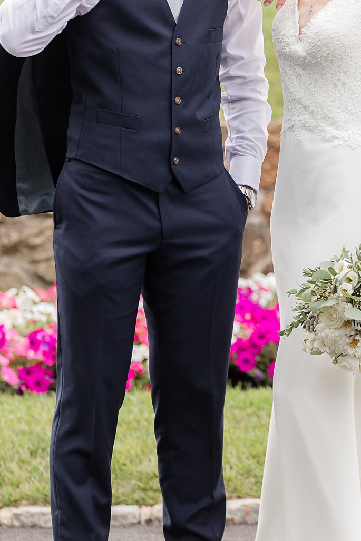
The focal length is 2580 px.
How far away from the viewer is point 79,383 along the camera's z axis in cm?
824

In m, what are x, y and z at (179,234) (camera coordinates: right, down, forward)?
(0.00, -0.12, 8.20)

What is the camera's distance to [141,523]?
11232mm

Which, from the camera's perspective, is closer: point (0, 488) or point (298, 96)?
point (298, 96)

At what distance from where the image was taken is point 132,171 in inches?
317

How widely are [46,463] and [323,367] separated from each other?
11.6ft

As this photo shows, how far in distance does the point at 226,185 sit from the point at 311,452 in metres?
0.92

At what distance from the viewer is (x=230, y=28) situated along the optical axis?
8.83 metres

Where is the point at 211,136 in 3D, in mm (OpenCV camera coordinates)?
(101, -438, 8388)

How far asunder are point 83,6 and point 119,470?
161 inches

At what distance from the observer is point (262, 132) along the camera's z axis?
355 inches

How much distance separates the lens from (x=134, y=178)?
8036mm

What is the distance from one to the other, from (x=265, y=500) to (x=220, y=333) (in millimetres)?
641

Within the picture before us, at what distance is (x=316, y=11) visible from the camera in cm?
867

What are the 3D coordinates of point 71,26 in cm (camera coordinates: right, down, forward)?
(-34, -77, 810)

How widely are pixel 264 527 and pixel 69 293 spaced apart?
116 cm

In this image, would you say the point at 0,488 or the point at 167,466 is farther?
the point at 0,488

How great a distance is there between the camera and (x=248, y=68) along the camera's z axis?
29.3 feet

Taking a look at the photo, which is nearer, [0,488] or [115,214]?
[115,214]

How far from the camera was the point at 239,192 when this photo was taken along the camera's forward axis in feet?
28.7

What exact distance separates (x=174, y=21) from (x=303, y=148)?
799 millimetres
